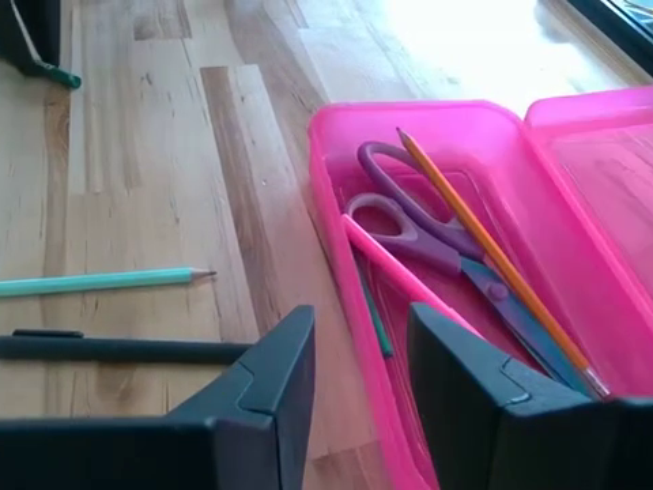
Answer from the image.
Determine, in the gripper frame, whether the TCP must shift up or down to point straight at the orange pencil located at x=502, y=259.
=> down
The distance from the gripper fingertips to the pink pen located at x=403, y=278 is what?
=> 12.1 cm
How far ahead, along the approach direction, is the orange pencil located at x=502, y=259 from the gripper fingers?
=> 12.8 cm
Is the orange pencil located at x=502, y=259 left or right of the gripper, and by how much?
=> 9.1 cm to the right
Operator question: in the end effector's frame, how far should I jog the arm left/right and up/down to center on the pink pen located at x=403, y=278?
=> 3.4 cm to the right; 3.9 cm down
